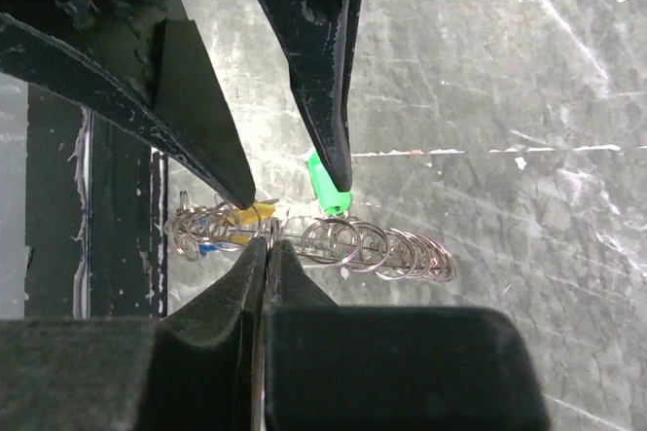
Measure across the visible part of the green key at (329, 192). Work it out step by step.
True span: about 4.0 cm
Edges: (308, 168), (345, 211)
Apparent span = sqrt((345 - 308)^2 + (211 - 168)^2) = 57 px
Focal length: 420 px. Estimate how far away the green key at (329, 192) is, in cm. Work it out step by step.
Depth = focal length * true span / apparent span = 420 * 4.0 / 57 = 29.5 cm
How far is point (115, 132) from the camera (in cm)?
32.9
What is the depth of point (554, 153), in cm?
28.3
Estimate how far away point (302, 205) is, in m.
0.307
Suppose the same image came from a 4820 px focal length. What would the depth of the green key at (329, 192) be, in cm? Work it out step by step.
Depth = focal length * true span / apparent span = 4820 * 4.0 / 57 = 338.2 cm
